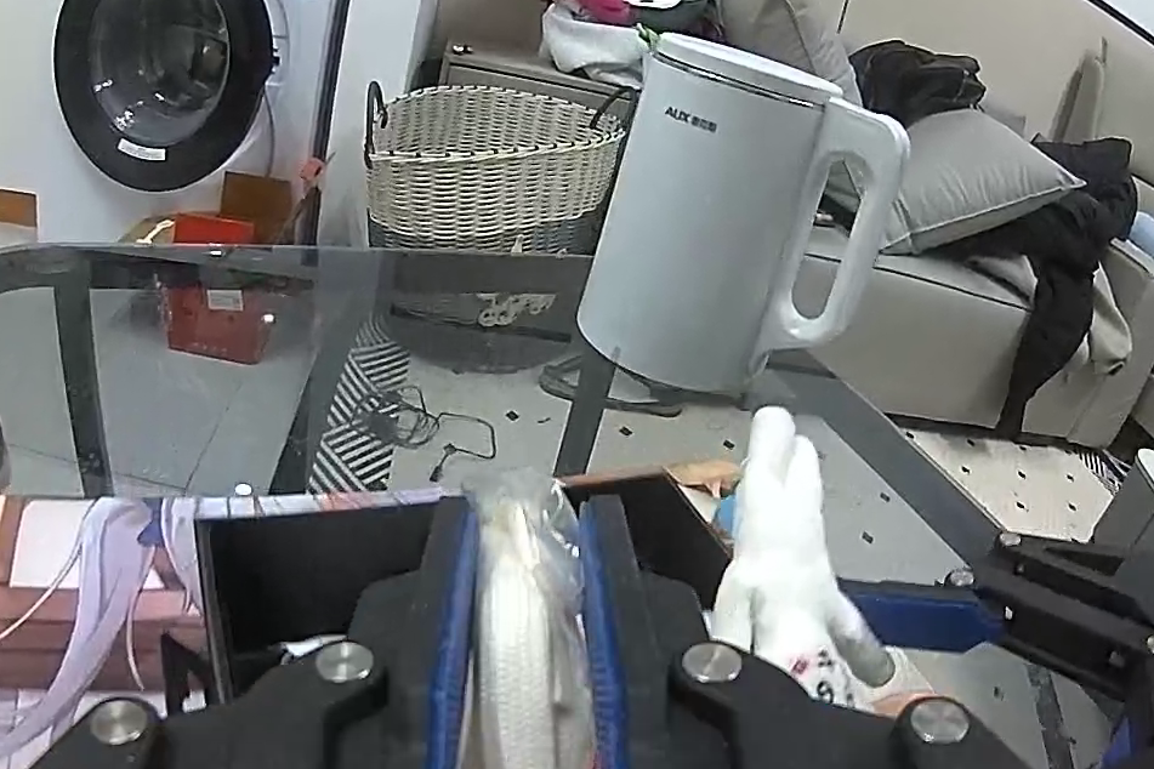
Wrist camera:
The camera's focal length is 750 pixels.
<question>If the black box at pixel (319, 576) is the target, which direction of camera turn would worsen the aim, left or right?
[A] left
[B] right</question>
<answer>B</answer>
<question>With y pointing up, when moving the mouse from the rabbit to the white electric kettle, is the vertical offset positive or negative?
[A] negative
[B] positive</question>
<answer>B</answer>
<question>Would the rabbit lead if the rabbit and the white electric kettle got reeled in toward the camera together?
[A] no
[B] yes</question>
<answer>B</answer>
